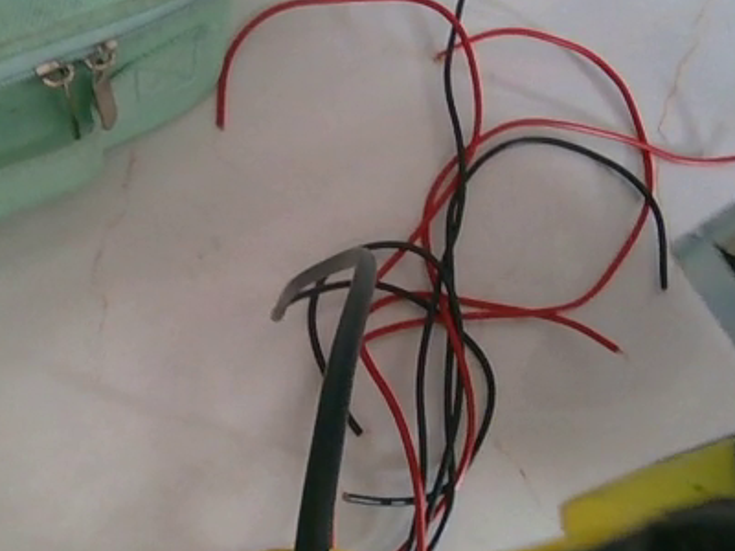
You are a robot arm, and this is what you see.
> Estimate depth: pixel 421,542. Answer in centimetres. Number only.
28.0
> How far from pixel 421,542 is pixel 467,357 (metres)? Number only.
0.082
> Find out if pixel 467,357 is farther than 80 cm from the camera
no
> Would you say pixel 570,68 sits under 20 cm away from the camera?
no
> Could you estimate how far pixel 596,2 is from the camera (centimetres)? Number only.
40.0
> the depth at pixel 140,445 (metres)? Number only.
0.271
